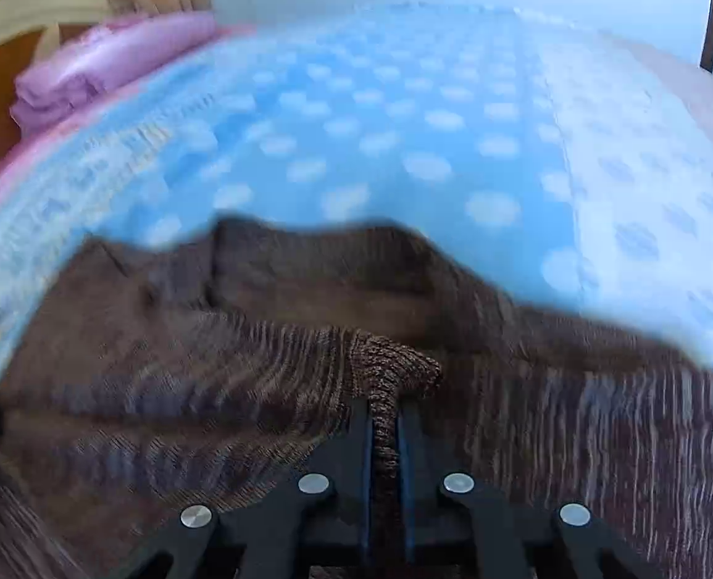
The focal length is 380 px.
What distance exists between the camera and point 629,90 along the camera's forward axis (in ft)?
1.017

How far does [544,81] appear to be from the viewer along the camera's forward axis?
315 mm

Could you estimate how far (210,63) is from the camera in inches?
21.50

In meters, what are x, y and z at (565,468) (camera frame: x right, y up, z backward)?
(0.060, -0.051, -0.088)

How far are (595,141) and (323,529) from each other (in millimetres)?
292

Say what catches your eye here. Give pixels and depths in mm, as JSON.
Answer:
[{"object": "sweater", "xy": [592, 442], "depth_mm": 90}]

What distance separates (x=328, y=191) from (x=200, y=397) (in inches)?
5.29

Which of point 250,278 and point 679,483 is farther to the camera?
point 250,278

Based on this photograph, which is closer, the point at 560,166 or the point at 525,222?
the point at 525,222

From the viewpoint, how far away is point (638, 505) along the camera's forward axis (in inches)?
2.90

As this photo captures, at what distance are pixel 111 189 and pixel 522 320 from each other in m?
0.322

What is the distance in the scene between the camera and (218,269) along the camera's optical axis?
16.7cm

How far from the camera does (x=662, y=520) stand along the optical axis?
68 millimetres

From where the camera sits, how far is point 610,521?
0.243ft

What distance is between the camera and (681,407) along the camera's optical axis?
3.41 inches

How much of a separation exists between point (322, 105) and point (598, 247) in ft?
0.833

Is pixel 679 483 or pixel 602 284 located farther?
pixel 602 284

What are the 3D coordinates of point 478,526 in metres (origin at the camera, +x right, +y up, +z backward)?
(0.022, -0.044, -0.057)
